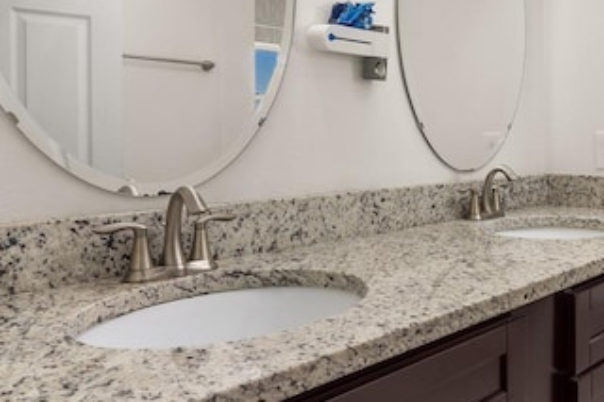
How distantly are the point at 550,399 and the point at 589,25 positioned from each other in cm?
133

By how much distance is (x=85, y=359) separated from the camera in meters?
0.69

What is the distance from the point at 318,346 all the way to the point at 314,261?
45 centimetres

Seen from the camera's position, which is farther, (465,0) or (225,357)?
(465,0)

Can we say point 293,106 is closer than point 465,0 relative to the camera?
Yes

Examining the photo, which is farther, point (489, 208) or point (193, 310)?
point (489, 208)

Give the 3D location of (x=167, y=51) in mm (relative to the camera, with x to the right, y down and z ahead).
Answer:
(-244, -284, 1154)

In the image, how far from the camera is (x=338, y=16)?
1357 mm

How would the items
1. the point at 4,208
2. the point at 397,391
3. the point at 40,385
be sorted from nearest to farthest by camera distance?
the point at 40,385 < the point at 397,391 < the point at 4,208

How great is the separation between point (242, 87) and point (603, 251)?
0.81 metres

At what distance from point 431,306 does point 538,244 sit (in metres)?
0.55

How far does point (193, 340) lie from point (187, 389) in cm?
44

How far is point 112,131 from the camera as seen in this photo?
3.60ft

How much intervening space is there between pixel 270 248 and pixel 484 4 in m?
1.09

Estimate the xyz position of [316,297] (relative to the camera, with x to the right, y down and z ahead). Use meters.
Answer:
(0.03, 0.17, 1.05)

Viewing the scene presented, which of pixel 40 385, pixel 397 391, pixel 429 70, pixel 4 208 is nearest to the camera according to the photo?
pixel 40 385

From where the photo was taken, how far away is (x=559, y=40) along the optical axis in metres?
1.89

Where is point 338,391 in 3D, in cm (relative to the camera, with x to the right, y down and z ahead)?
(5, 22, 68)

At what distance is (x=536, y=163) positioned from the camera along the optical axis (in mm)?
1931

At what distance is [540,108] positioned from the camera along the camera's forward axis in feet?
6.33

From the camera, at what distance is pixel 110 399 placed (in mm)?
583

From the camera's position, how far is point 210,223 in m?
1.15

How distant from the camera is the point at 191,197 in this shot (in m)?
1.03
